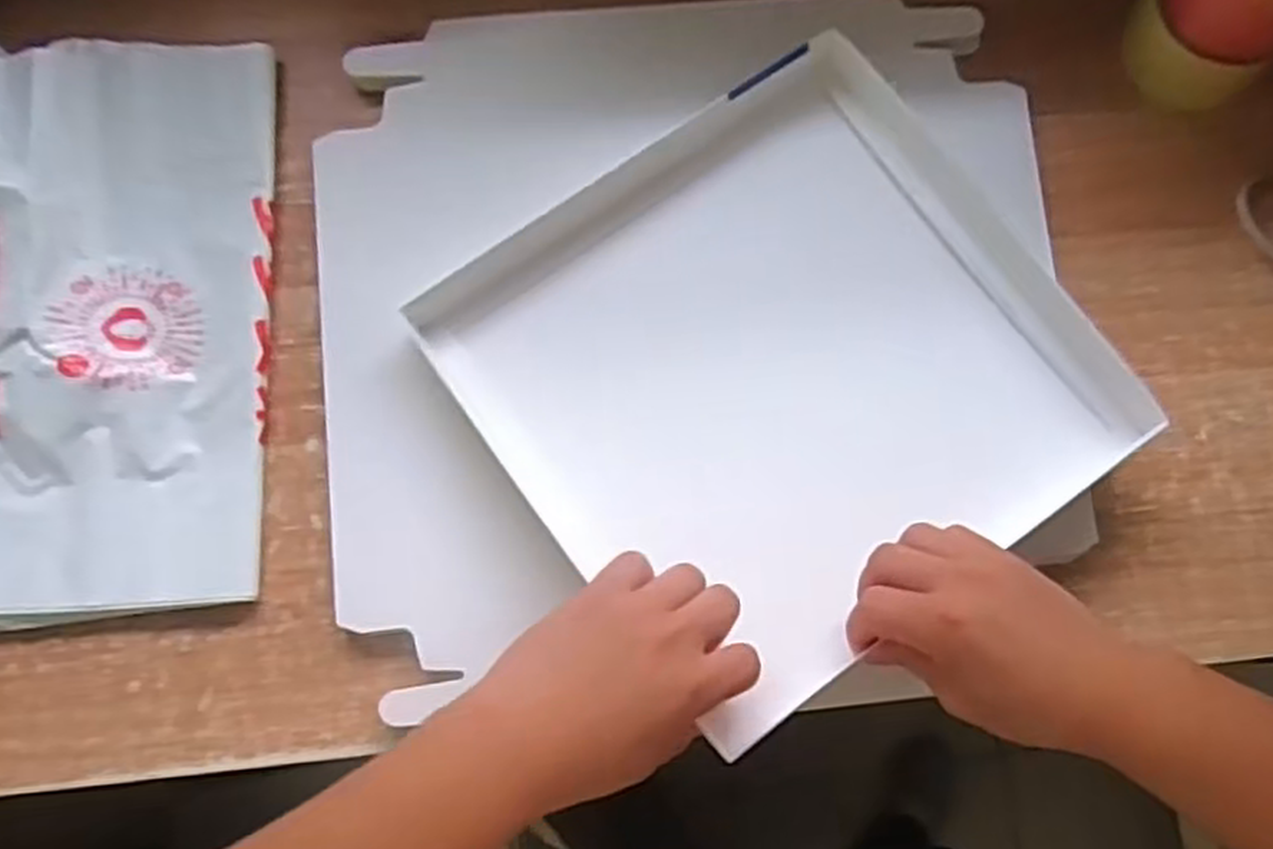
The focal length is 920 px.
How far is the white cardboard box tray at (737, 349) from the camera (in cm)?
48.6
